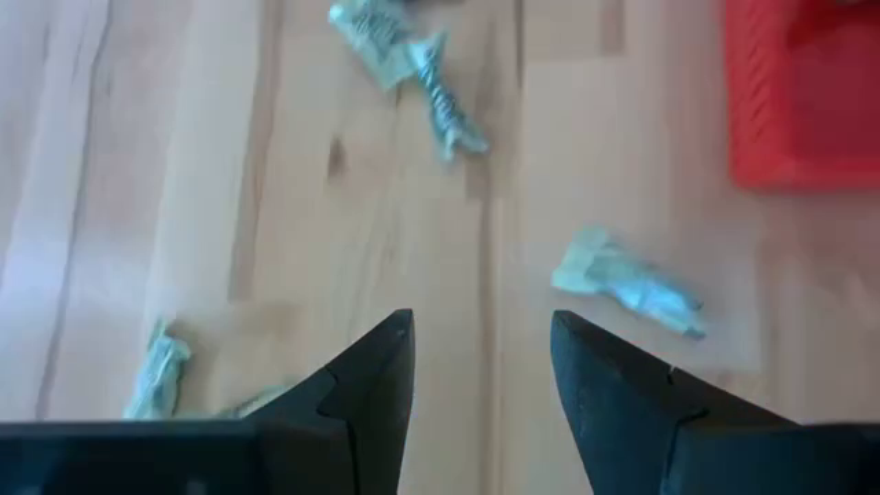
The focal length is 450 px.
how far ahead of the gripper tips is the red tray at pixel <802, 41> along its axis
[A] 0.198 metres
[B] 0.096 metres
[B] 0.096 metres
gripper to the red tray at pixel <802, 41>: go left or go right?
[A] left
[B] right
[B] right
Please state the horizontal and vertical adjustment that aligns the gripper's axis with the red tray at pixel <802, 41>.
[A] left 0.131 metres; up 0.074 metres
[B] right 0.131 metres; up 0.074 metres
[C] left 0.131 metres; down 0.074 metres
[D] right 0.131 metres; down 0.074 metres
[B] right 0.131 metres; up 0.074 metres
